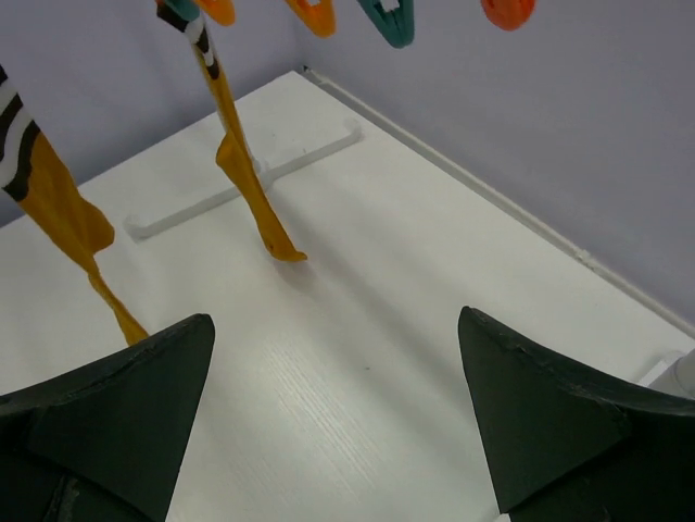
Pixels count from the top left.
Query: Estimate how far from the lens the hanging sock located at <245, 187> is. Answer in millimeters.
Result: 439
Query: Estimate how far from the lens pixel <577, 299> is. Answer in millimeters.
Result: 486
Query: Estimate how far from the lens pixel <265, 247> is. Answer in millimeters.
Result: 534
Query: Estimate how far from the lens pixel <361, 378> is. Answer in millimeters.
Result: 455
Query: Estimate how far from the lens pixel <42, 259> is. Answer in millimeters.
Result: 590
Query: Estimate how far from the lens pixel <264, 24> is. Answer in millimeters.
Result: 731
